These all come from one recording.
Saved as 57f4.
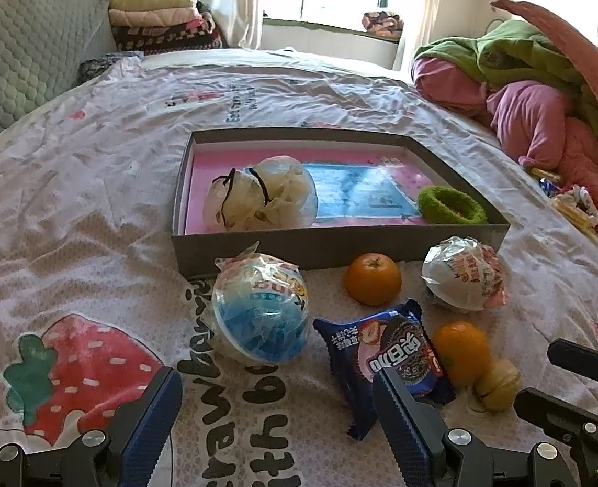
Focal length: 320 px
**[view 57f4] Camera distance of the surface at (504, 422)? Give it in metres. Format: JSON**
{"estimate_m": 0.149}

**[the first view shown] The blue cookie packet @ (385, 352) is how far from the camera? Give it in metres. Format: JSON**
{"estimate_m": 0.161}

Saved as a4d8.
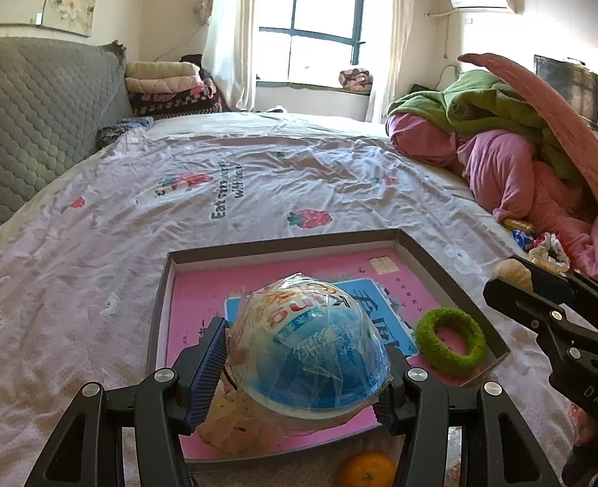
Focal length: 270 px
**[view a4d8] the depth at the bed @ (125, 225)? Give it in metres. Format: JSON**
{"estimate_m": 0.352}

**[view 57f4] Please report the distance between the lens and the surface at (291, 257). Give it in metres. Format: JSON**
{"estimate_m": 0.231}

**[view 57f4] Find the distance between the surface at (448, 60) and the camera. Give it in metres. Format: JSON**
{"estimate_m": 0.883}

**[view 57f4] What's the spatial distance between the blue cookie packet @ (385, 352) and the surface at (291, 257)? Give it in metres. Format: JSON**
{"estimate_m": 0.099}

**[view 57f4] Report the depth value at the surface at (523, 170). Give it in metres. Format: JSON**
{"estimate_m": 0.601}

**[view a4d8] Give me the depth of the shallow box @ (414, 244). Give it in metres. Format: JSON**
{"estimate_m": 0.327}

